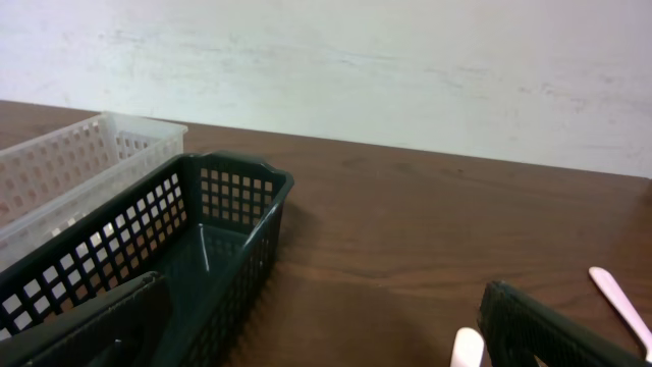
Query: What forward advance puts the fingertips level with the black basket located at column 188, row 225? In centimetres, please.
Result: Approximately 23.7 cm.
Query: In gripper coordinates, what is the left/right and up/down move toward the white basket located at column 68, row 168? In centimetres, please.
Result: 28.5 cm left, 6.7 cm down.
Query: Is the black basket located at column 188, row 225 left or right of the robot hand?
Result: Left.
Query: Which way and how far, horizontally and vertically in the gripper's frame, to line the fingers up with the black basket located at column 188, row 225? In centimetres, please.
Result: 14.9 cm left, 12.4 cm down.
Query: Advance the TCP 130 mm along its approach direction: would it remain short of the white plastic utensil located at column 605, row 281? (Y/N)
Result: Y.
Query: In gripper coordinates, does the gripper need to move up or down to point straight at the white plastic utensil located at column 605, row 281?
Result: Down.
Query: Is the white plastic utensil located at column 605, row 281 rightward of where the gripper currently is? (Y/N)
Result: Y.
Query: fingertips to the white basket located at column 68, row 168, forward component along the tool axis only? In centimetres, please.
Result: Approximately 26.4 cm.
